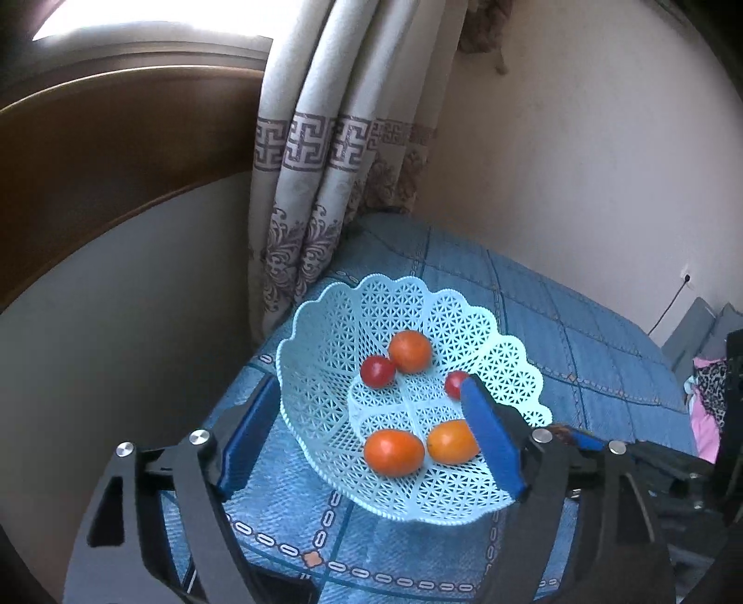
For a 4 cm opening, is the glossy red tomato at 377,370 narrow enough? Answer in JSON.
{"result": true}

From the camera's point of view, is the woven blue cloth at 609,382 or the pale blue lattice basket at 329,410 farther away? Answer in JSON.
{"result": "woven blue cloth"}

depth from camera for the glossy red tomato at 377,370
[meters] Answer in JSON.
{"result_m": 0.224}

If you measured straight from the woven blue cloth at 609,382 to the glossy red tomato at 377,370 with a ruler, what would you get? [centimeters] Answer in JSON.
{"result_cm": 38.5}

